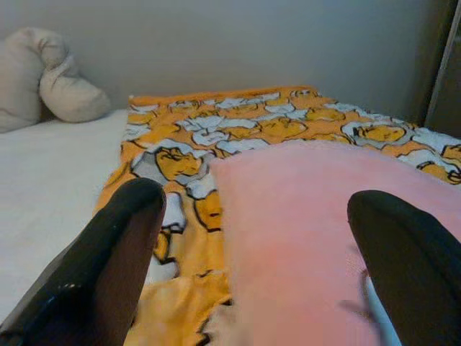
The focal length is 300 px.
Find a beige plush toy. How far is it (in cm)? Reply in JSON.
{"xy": [39, 68], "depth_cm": 95.8}
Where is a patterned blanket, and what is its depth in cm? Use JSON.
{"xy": [175, 135], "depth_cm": 77.8}
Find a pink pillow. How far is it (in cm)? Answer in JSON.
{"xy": [264, 209], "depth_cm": 24.5}
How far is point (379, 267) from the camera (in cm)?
8.6
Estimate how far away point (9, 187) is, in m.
0.600
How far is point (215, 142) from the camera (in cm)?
75.1
